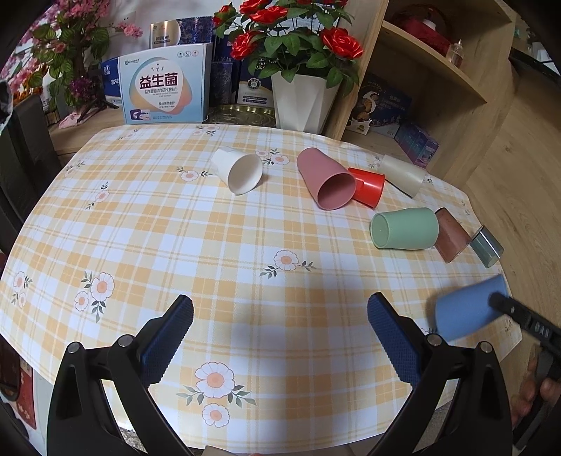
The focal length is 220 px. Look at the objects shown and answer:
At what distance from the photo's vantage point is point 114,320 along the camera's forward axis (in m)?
0.172

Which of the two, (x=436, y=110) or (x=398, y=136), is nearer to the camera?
(x=436, y=110)

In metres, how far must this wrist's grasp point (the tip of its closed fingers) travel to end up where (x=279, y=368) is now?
0.115

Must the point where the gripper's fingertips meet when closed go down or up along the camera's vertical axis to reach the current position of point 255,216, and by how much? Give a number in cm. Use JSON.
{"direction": "up", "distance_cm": 5.7}

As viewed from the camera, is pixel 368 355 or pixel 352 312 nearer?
pixel 368 355

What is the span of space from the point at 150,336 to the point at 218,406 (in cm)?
14.6

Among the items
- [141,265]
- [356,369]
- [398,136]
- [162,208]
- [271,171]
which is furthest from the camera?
[398,136]

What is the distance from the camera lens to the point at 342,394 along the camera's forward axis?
174 mm

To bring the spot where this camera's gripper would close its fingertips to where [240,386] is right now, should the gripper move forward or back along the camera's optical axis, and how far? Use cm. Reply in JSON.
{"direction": "forward", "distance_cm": 3.6}

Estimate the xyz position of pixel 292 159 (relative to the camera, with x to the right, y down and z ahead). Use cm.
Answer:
(2.8, -14.7, 41.5)

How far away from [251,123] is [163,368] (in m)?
0.607

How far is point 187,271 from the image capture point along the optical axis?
9.13 inches

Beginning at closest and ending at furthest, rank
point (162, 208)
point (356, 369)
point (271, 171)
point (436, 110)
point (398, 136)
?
point (356, 369)
point (162, 208)
point (271, 171)
point (436, 110)
point (398, 136)

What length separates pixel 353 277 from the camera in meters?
0.269

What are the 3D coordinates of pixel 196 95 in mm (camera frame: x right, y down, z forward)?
(-221, -366, 459)

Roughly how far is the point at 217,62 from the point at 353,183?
0.556 meters

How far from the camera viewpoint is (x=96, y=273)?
0.646 feet

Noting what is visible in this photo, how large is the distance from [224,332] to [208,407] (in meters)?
0.083

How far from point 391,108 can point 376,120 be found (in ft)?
0.270

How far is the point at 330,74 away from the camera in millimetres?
312

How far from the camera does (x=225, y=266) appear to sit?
247 mm

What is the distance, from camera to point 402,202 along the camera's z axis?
40.9 cm

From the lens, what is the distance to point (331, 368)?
19.2 centimetres

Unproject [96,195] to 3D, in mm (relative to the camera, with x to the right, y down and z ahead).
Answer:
(-316, -64, 269)

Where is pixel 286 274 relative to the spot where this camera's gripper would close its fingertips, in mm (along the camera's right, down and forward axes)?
(10, 15, 125)

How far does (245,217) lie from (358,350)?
227 mm

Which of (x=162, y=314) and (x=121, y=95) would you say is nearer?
(x=162, y=314)
